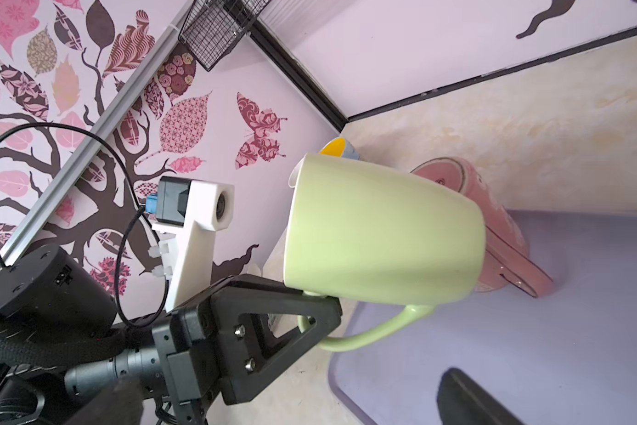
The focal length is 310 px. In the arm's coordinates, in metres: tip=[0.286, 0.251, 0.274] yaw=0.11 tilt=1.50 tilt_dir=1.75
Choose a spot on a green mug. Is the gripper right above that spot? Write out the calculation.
Green mug: at (385, 237)
Going straight down, the gripper lands: below the image
Error right in the image ≈ 0.033 m
Error up in the image ≈ 0.079 m
Image right, in the arm's axes = (cos(yaw), sin(yaw)) = (cos(0.11), sin(0.11)) = (0.994, 0.110)
Image up, in the arm's axes = (-sin(yaw), cos(yaw)) = (-0.110, 0.994)
Move = error right × image right + error up × image up = 0.033 × (0.994, 0.110) + 0.079 × (-0.110, 0.994) = (0.024, 0.082) m
New position = tip + move = (0.286, 0.251) + (0.024, 0.082) = (0.310, 0.333) m
Distance to move = √(0.024² + 0.082²) = 0.085 m
Lined up (within 0.02 m)? 0.085 ≥ 0.02, so no
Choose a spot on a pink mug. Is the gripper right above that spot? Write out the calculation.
Pink mug: at (508, 268)
Going straight down, the gripper lands: below the image
Error right in the image ≈ 0.071 m
Error up in the image ≈ 0.154 m
Image right, in the arm's axes = (cos(yaw), sin(yaw)) = (cos(0.11), sin(0.11)) = (0.994, 0.110)
Image up, in the arm's axes = (-sin(yaw), cos(yaw)) = (-0.110, 0.994)
Move = error right × image right + error up × image up = 0.071 × (0.994, 0.110) + 0.154 × (-0.110, 0.994) = (0.054, 0.161) m
New position = tip + move = (0.286, 0.251) + (0.054, 0.161) = (0.340, 0.412) m
Distance to move = √(0.054² + 0.161²) = 0.170 m
Lined up (within 0.02 m)? 0.170 ≥ 0.02, so no
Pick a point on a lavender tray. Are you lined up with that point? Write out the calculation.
Lavender tray: at (611, 361)
Going straight down, the gripper lands: below the image
Error right in the image ≈ 0.087 m
Error up in the image ≈ 0.091 m
Image right, in the arm's axes = (cos(yaw), sin(yaw)) = (cos(0.11), sin(0.11)) = (0.994, 0.110)
Image up, in the arm's axes = (-sin(yaw), cos(yaw)) = (-0.110, 0.994)
Move = error right × image right + error up × image up = 0.087 × (0.994, 0.110) + 0.091 × (-0.110, 0.994) = (0.076, 0.100) m
New position = tip + move = (0.286, 0.251) + (0.076, 0.100) = (0.362, 0.351) m
Distance to move = √(0.076² + 0.100²) = 0.126 m
Lined up (within 0.02 m)? 0.126 ≥ 0.02, so no
